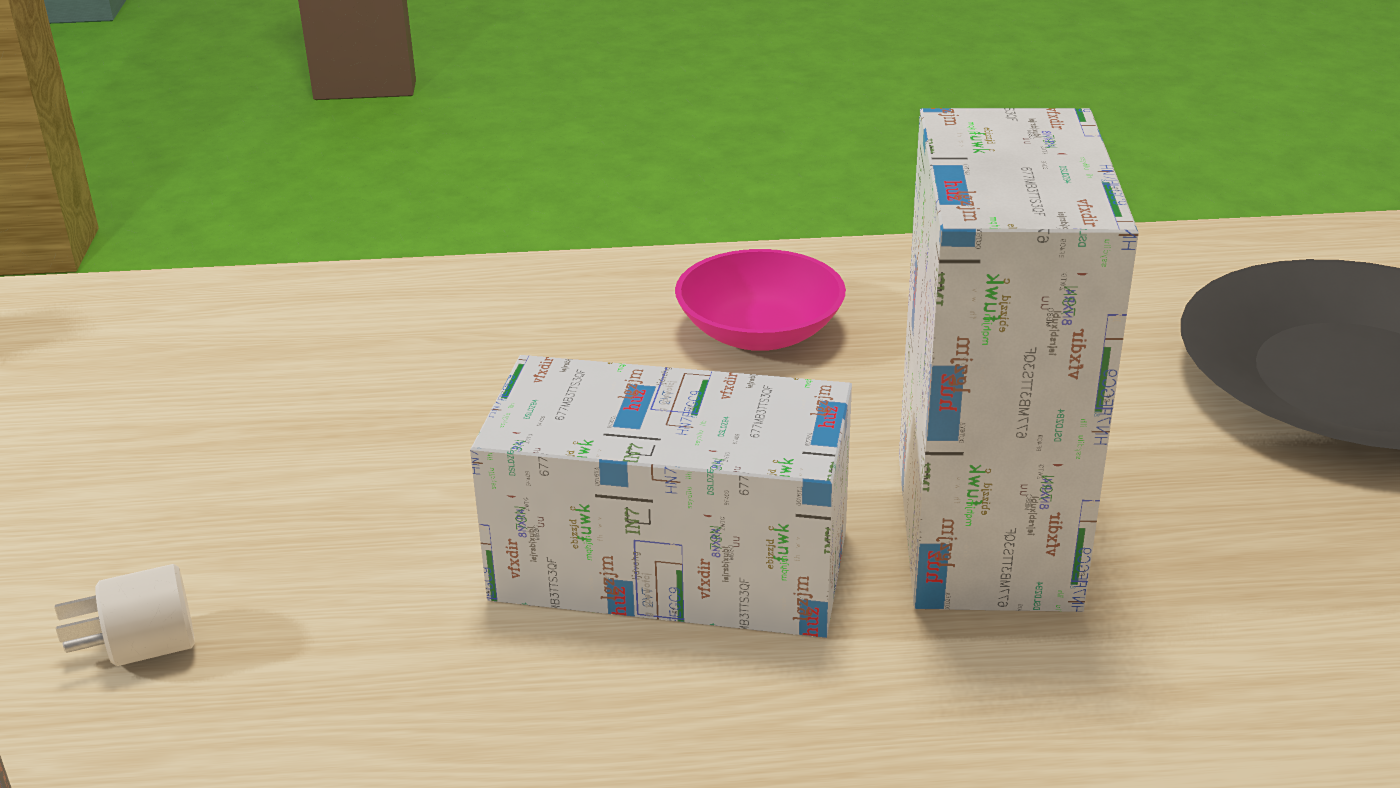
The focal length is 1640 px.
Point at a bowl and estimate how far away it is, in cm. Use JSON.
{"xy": [760, 297], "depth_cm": 80.4}
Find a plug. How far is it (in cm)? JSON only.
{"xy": [131, 616], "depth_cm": 58.0}
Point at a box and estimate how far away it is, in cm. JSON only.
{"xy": [1010, 355], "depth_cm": 55.1}
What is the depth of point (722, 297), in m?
0.80
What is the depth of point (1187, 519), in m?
0.66
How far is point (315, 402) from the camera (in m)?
0.74
